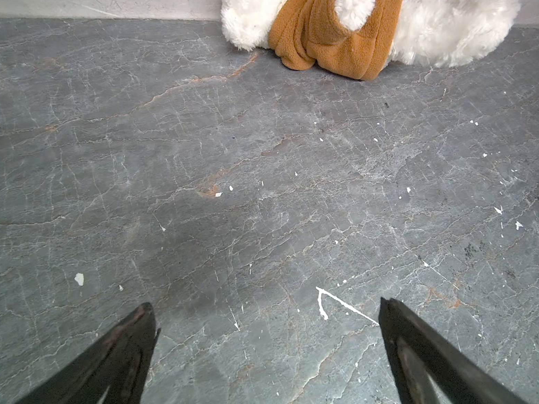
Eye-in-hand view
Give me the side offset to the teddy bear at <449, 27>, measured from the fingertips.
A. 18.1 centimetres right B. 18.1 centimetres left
A.
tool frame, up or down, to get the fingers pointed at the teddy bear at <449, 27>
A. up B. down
A.
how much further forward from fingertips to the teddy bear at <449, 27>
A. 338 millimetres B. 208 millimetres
B.
